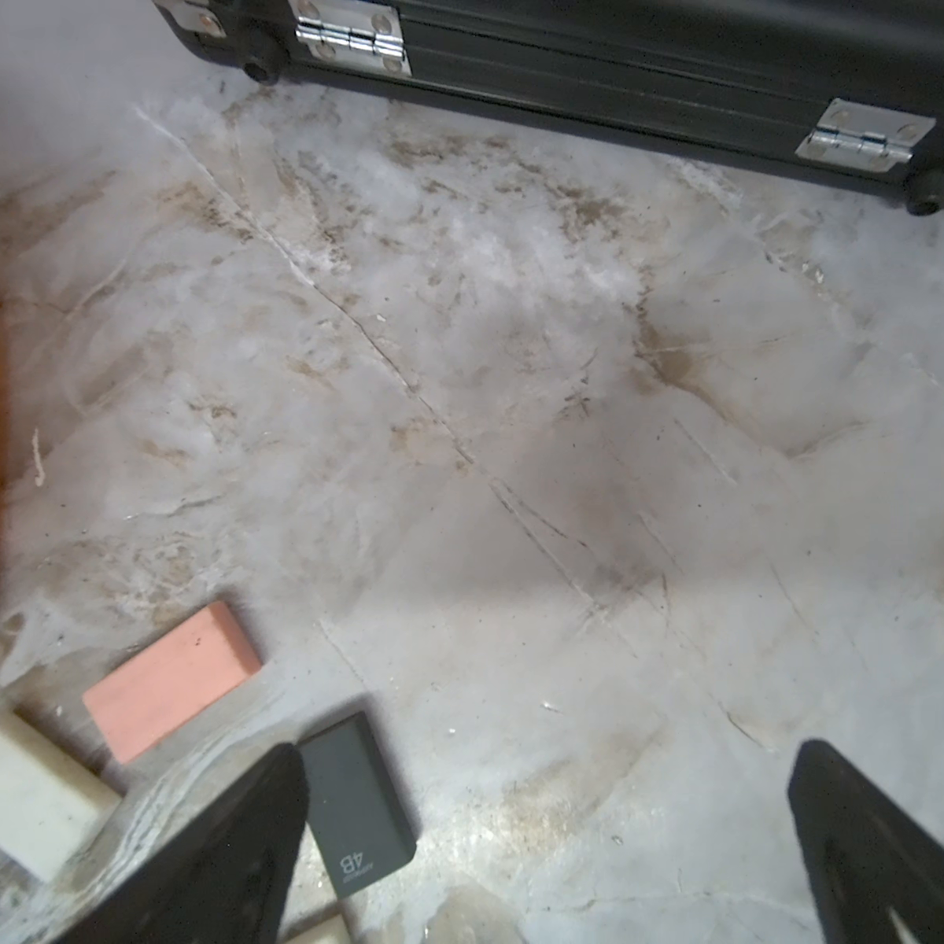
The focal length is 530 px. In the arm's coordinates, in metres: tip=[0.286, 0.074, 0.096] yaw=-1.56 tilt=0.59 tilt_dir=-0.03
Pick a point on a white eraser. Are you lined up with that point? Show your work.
White eraser: pixel (15, 788)
Where the gripper would land: (547, 664)
Gap right in the image ≈ -0.158 m
Gap up in the image ≈ -0.031 m
Image right, in the arm's axes = (cos(yaw), sin(yaw)) = (cos(-1.56), sin(-1.56)) = (0.011, -1.000)
Image up, in the arm's axes = (-sin(yaw), cos(yaw)) = (1.000, 0.011)
Move = gap right * image right + gap up * image up = -0.158 * (0.011, -1.000) + (-0.031) * (1.000, 0.011) = (-0.033, 0.158) m
New position = tip + move = (0.286, 0.074) + (-0.033, 0.158) = (0.253, 0.232) m
Length of the move = sqrt((-0.033)^2 + 0.158^2) = 0.161 m
Lined up (within 0.02 m)? 0.161 >= 0.02, so no
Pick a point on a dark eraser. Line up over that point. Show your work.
Dark eraser: pixel (361, 827)
Where the gripper would land: (547, 664)
Gap right in the image ≈ -0.056 m
Gap up in the image ≈ -0.043 m
Image right, in the arm's axes = (cos(yaw), sin(yaw)) = (cos(-1.56), sin(-1.56)) = (0.011, -1.000)
Image up, in the arm's axes = (-sin(yaw), cos(yaw)) = (1.000, 0.011)
Move = gap right * image right + gap up * image up = -0.056 * (0.011, -1.000) + (-0.043) * (1.000, 0.011) = (-0.044, 0.056) m
New position = tip + move = (0.286, 0.074) + (-0.044, 0.056) = (0.242, 0.130) m
Length of the move = sqrt((-0.044)^2 + 0.056^2) = 0.071 m
Lined up already (within 0.02 m)? 0.071 >= 0.02, so no
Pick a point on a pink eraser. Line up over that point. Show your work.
Pink eraser: pixel (193, 666)
Where the gripper would land: (547, 664)
Gap right in the image ≈ -0.110 m
Gap up in the image ≈ 0.001 m
Image right, in the arm's axes = (cos(yaw), sin(yaw)) = (cos(-1.56), sin(-1.56)) = (0.011, -1.000)
Image up, in the arm's axes = (-sin(yaw), cos(yaw)) = (1.000, 0.011)
Move = gap right * image right + gap up * image up = -0.110 * (0.011, -1.000) + 0.001 * (1.000, 0.011) = (0.000, 0.110) m
New position = tip + move = (0.286, 0.074) + (0.000, 0.110) = (0.286, 0.184) m
Length of the move = sqrt(0.000^2 + 0.110^2) = 0.110 m
Lined up already (within 0.02 m)? 0.110 >= 0.02, so no
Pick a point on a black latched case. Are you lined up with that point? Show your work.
Black latched case: pixel (933, 103)
Where the gripper would land: (547, 664)
Gap right in the image ≈ 0.108 m
Gap up in the image ≈ 0.156 m
Image right, in the arm's axes = (cos(yaw), sin(yaw)) = (cos(-1.56), sin(-1.56)) = (0.011, -1.000)
Image up, in the arm's axes = (-sin(yaw), cos(yaw)) = (1.000, 0.011)
Move = gap right * image right + gap up * image up = 0.108 * (0.011, -1.000) + 0.156 * (1.000, 0.011) = (0.157, -0.106) m
New position = tip + move = (0.286, 0.074) + (0.157, -0.106) = (0.443, -0.032) m
Length of the move = sqrt(0.157^2 + (-0.106)^2) = 0.189 m
Lined up (within 0.02 m)? 0.189 >= 0.02, so no
